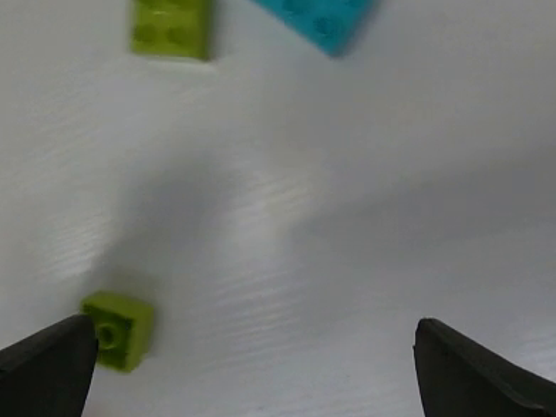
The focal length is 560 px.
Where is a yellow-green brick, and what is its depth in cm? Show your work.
Position in the image: (171, 12)
Endpoints: (132, 18), (211, 21)
Apparent span = √((211 − 132)² + (21 − 18)²) = 79 px
Real span ≈ 3.5 cm
Depth = focal length × real span ÷ apparent span = 560 × 3.5 ÷ 79 = 24.8 cm
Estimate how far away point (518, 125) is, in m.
0.240
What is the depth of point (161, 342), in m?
0.292
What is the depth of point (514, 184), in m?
0.244
